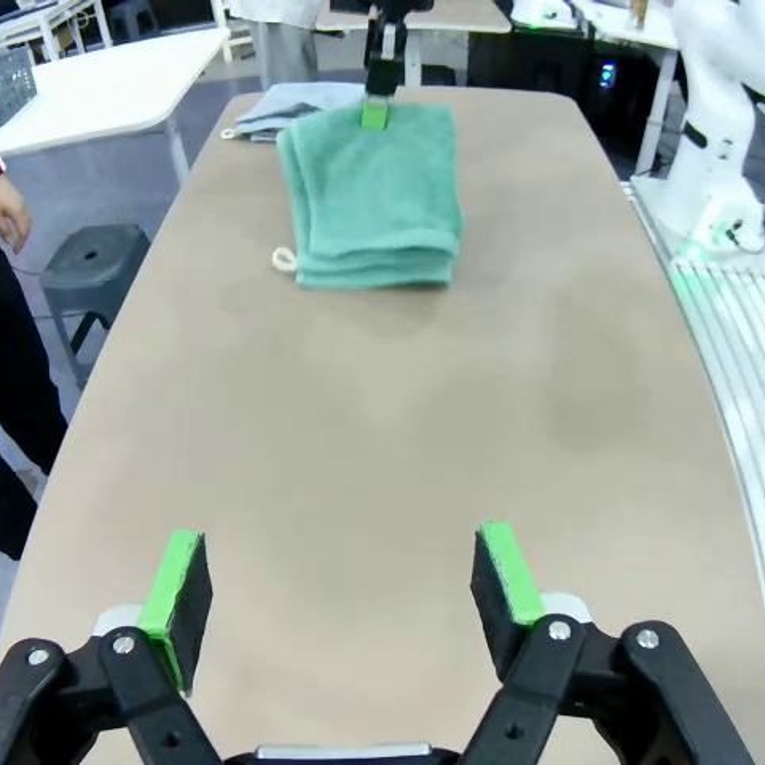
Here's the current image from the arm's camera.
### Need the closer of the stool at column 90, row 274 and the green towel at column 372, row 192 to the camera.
The green towel is closer to the camera.

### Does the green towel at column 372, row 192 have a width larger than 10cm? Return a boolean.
true

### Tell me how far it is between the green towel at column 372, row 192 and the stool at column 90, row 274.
Roughly 109.9cm in a straight line.

